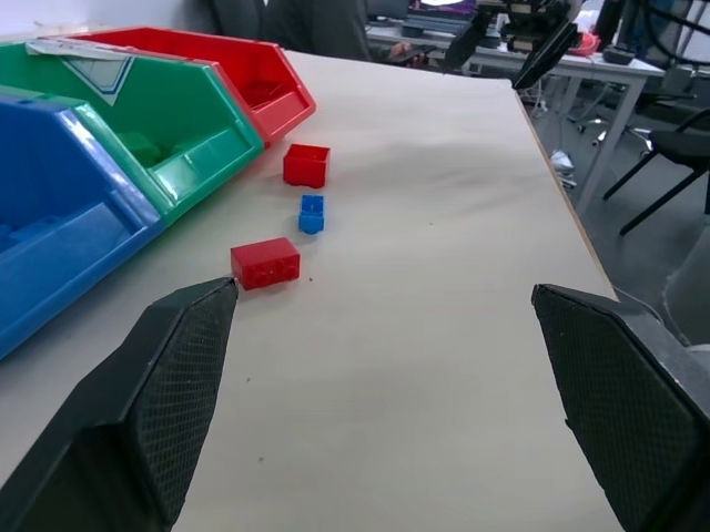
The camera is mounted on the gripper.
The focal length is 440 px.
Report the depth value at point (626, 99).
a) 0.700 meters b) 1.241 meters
b) 1.241 meters
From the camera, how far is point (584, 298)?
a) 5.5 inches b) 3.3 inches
b) 3.3 inches
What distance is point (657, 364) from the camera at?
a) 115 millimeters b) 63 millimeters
b) 63 millimeters
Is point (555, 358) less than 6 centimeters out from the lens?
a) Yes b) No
b) No
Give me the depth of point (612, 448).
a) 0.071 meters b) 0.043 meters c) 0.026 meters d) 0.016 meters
a) 0.071 meters
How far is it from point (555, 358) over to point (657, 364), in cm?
3.0 centimeters.
